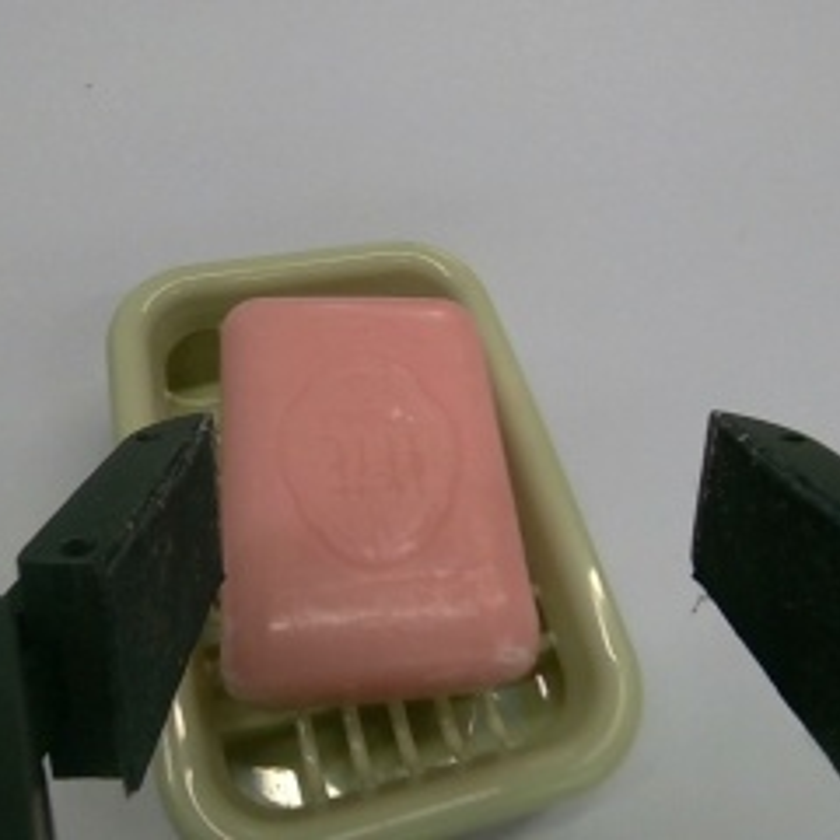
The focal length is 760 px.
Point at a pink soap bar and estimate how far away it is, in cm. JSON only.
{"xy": [372, 488], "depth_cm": 13.1}
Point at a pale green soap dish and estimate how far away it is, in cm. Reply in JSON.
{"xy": [589, 579], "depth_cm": 14.3}
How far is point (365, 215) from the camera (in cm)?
22.5
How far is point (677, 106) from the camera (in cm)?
26.6
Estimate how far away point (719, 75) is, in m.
0.278
